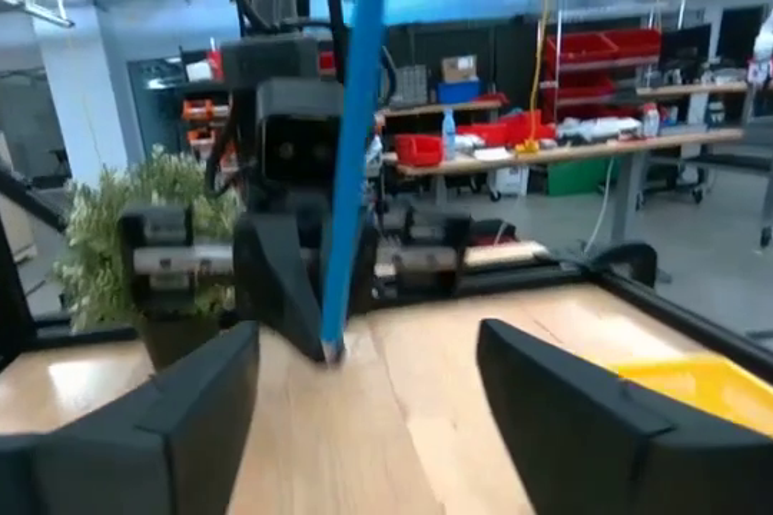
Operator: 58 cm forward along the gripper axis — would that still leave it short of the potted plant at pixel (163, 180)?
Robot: No.
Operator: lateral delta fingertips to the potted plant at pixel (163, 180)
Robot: It comes to 152 mm left.
